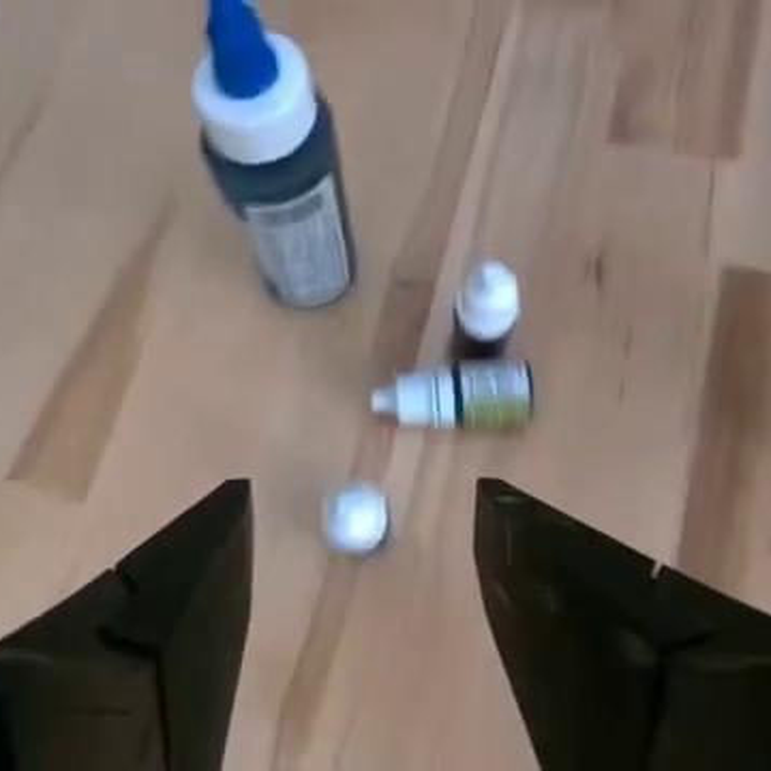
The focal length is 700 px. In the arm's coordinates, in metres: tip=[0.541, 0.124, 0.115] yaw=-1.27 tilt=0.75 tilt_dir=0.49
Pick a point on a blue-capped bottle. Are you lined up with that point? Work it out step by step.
Blue-capped bottle: pixel (273, 157)
Spot straight below the gripper: (396, 581)
Offset right in the picture ≈ -0.022 m
Offset up in the picture ≈ 0.093 m
Picture right, in the arm's axes = (cos(yaw), sin(yaw)) = (cos(-1.27), sin(-1.27)) = (0.296, -0.955)
Picture up, in the arm's axes = (-sin(yaw), cos(yaw)) = (0.955, 0.296)
Move = offset right × picture right + offset up × picture up = -0.022 × (0.296, -0.955) + 0.093 × (0.955, 0.296) = (0.082, 0.049) m
New position = tip + move = (0.541, 0.124) + (0.082, 0.049) = (0.623, 0.173) m
Distance to move = √(0.082² + 0.049²) = 0.096 m
Lined up (within 0.02 m)? 0.096 ≥ 0.02, so no
